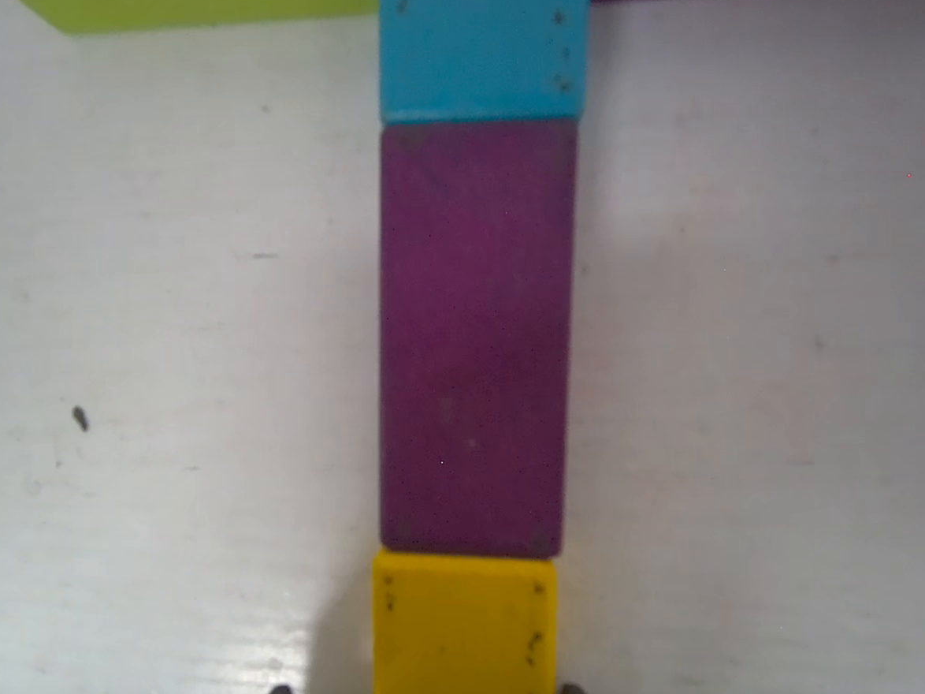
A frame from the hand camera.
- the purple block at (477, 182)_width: 3 cm
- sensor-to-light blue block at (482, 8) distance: 7 cm
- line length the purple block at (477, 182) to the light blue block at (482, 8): 2 cm
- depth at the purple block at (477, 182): 8 cm
